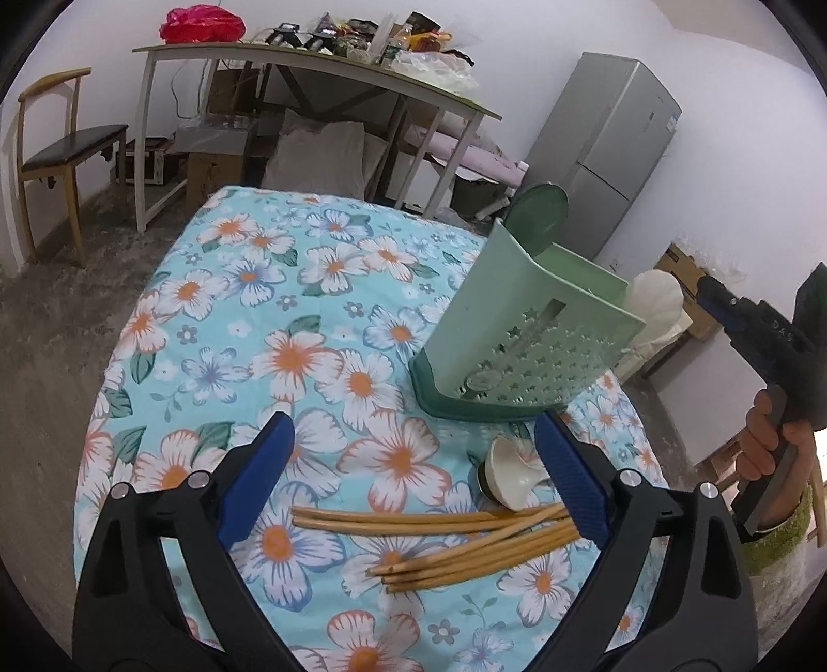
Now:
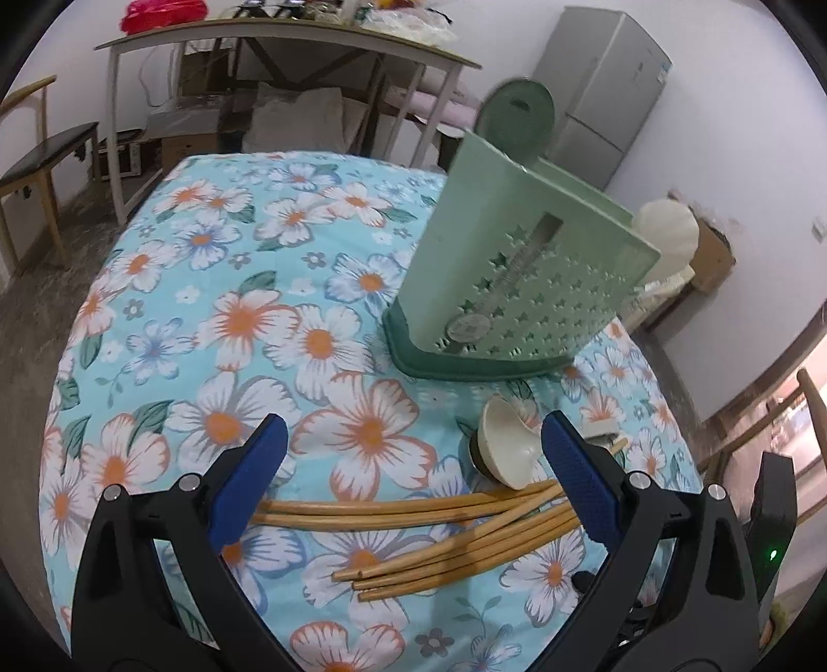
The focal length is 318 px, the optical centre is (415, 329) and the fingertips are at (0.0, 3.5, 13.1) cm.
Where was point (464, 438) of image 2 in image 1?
[473, 468]
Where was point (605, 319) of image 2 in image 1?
[596, 374]
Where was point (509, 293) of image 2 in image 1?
[519, 355]
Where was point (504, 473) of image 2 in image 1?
[505, 496]
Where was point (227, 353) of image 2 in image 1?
[280, 385]
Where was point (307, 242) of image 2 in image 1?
[346, 292]
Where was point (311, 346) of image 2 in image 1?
[354, 385]
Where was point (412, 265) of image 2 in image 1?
[440, 325]
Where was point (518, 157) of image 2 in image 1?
[535, 246]
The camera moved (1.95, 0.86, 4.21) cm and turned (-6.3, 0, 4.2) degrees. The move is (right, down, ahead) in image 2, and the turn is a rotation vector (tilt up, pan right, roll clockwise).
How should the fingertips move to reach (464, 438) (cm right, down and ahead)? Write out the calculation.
Match in image 1: (473, 468)
Lens distortion: too large to triangulate
Estimated depth: about 17.9 cm
Right of the camera: about 2.9 cm
Down from the camera: about 6.5 cm
Offset = (right, down, depth) - fingertips = (2.9, 6.5, 17.9) - (0.0, 3.5, 13.1) = (2.9, 3.0, 4.8) cm
Between the fingers? no
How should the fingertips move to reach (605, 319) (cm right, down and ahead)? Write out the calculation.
Match in image 1: (596, 374)
Lens distortion: too large to triangulate
Estimated depth: about 21.2 cm
Right of the camera: about 14.6 cm
Down from the camera: about -0.7 cm
Offset = (right, down, depth) - fingertips = (14.6, -0.7, 21.2) - (0.0, 3.5, 13.1) = (14.6, -4.2, 8.1) cm
Between the fingers? no
